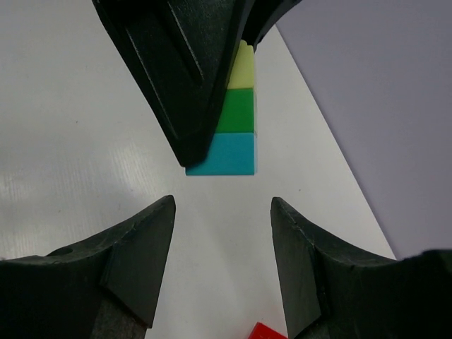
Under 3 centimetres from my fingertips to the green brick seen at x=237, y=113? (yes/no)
No
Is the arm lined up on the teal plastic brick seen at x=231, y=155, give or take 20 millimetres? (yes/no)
No
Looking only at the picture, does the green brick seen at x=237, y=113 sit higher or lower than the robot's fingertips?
Higher
